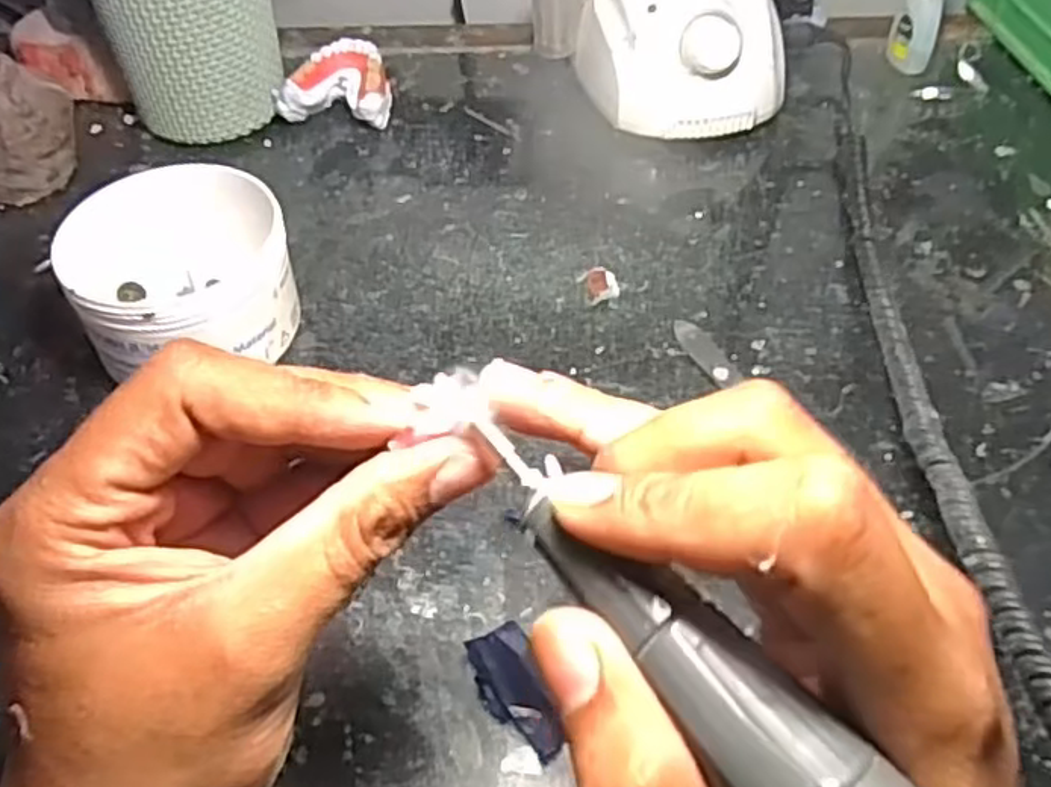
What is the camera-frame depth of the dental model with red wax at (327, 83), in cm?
53.5
